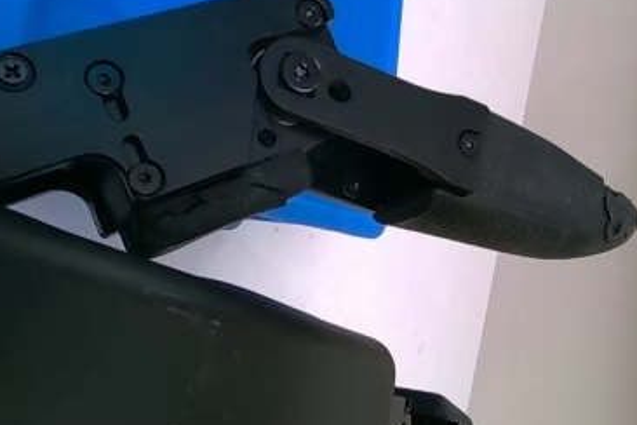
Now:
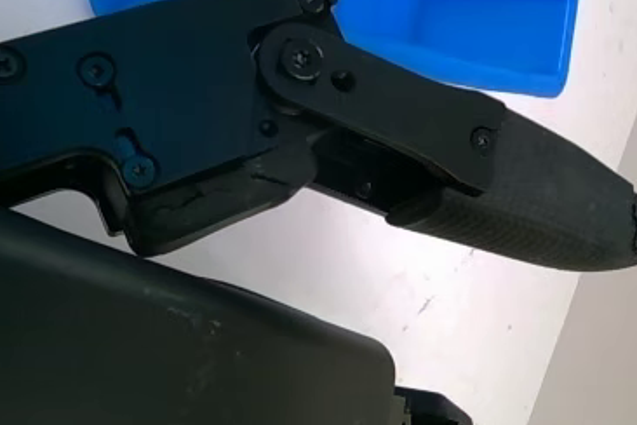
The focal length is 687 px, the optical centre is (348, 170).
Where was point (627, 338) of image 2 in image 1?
out of view
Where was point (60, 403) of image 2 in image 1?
on the gripper
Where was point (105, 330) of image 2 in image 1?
on the gripper
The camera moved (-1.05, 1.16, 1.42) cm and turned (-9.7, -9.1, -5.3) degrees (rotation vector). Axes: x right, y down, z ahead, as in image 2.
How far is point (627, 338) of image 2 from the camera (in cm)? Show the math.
Same point in image 1: out of view, so can't triangulate
Estimated depth ≈ 55.5 cm
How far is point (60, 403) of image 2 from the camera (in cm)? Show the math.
Same point in image 1: it moves with the camera, so can't triangulate
Estimated depth ≈ 5.9 cm
